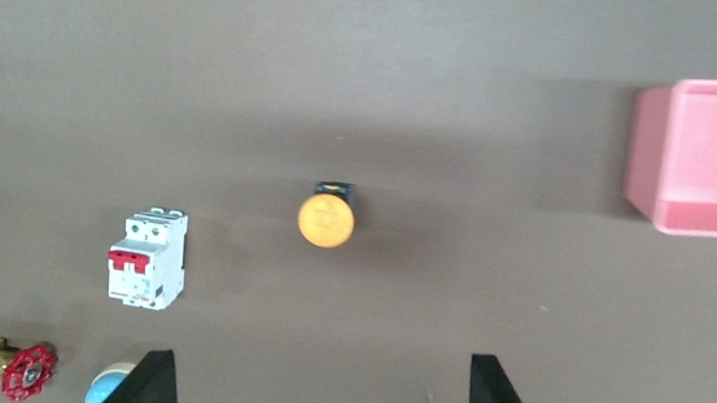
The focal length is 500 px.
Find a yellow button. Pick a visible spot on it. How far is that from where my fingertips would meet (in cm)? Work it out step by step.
Where the fingertips would meet: at (328, 367), depth ≈ 16.4 cm
Yellow button: at (324, 218), depth ≈ 36.6 cm
Forward = object depth - fingertip depth = 36.6 - 16.4 = 20.2 cm
Right of the fingertips ≈ -1.6 cm
Down from the fingertips ≈ -3.5 cm
Straight-line distance = sqrt(forward^2 + right^2 + down^2) = sqrt(20.2^2 + (-1.6)^2 + (-3.5)^2) = 20.6 cm
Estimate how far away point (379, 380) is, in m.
0.47
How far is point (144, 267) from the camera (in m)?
0.39
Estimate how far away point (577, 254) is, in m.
0.44
